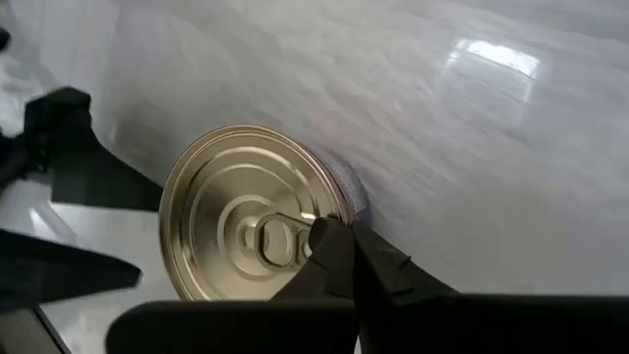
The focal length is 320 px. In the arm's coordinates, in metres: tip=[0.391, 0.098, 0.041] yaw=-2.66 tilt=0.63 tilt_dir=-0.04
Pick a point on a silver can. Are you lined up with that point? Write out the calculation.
Silver can: pixel (254, 183)
Where the gripper would land if lowered straight down: (390, 214)
Offset right in the image ~ -0.040 m
Offset up in the image ~ 0.014 m
Image right, in the arm's axes = (cos(yaw), sin(yaw)) = (cos(-2.66), sin(-2.66)) = (-0.886, -0.463)
Image up, in the arm's axes = (-sin(yaw), cos(yaw)) = (0.463, -0.886)
Move = offset right * image right + offset up * image up = -0.040 * (-0.886, -0.463) + 0.014 * (0.463, -0.886) = (0.042, 0.006) m
Goal = tip + move = (0.391, 0.098) + (0.042, 0.006) = (0.433, 0.104) m
Length of the move = sqrt(0.042**2 + 0.006**2) = 0.042 m
Lined up (within 0.02 m)? 0.042 >= 0.02, so no
